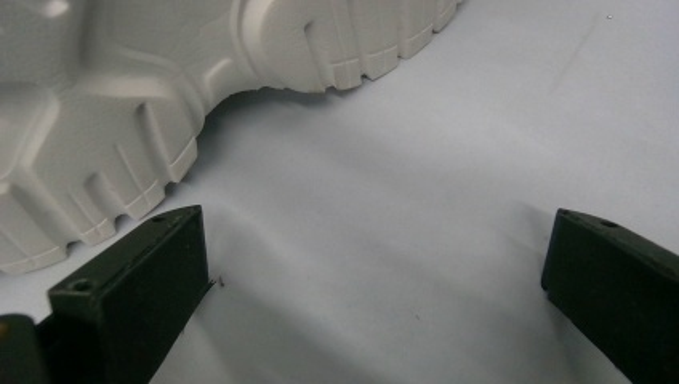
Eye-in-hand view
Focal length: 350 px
Judging by eye, pixel <178, 164> is 128 millimetres from the camera.
Looking through the camera, pixel <615, 53> is about 136 millimetres away.
Of the pair pixel <319, 256> and pixel <151, 317>, the one farther out is pixel <319, 256>.
The estimated depth of pixel <289, 95> from the camera is 150 millimetres.
In camera coordinates, pixel <289, 207> has a depth of 131 millimetres.
In this image, the depth of pixel <462, 162> is roughly 131 millimetres.
The Euclidean distance from pixel <151, 317> to pixel <289, 95> measures 106 millimetres.
